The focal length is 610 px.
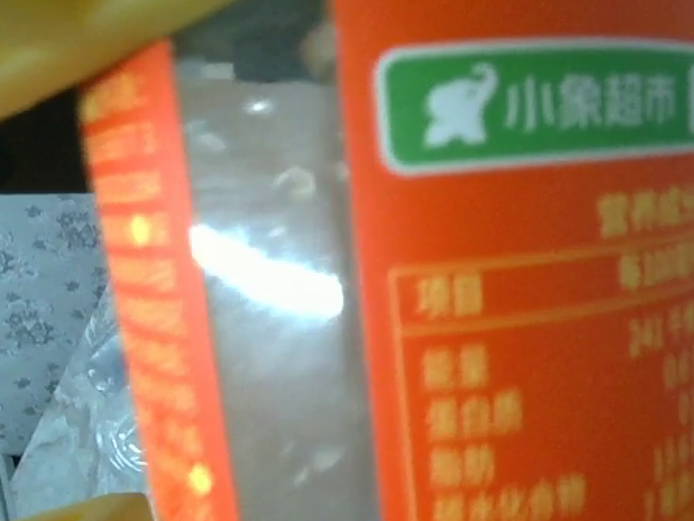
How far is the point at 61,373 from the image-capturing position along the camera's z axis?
2.292 feet

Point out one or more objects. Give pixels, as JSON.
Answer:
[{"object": "orange label", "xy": [545, 348]}]

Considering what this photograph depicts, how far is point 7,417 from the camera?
0.678m

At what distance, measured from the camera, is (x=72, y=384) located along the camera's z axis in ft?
1.954

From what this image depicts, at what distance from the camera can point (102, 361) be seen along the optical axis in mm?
429

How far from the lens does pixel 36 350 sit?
680mm

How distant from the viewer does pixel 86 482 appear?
19.16 inches
